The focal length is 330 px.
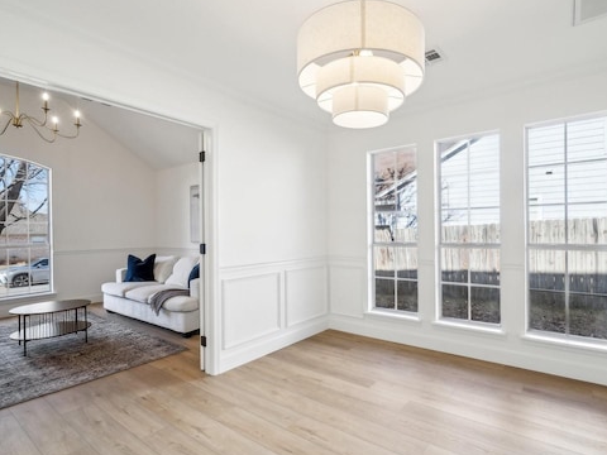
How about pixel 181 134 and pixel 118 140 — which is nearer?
pixel 181 134

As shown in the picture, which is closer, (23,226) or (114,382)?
(114,382)

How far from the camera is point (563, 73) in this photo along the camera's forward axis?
2674mm

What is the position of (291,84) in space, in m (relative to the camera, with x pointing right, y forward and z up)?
(-0.09, 3.23, 1.38)

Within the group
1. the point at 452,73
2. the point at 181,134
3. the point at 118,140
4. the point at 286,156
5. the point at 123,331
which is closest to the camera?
the point at 452,73

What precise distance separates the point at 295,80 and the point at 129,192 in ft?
17.7

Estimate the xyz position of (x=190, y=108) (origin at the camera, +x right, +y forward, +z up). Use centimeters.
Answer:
(-98, 311, 106)

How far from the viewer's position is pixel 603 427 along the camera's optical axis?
1.99 meters

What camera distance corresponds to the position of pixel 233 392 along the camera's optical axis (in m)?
2.86

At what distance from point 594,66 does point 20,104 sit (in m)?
7.81

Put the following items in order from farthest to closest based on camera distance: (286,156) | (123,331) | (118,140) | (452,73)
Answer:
(118,140) > (123,331) > (286,156) > (452,73)

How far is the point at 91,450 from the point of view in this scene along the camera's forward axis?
221 cm

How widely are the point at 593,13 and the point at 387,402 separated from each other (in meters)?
3.06

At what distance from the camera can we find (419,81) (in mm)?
1711

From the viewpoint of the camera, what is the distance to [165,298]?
15.3 ft

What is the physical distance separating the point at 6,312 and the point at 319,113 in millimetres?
5758

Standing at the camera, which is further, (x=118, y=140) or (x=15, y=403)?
(x=118, y=140)

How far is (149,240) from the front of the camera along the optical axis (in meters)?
7.56

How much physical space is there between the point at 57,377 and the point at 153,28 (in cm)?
313

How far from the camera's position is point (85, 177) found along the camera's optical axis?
22.1ft

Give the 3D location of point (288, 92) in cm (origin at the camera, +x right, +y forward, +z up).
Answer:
(-12, 343, 137)

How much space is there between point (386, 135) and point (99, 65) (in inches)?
110

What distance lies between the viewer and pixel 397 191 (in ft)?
12.9
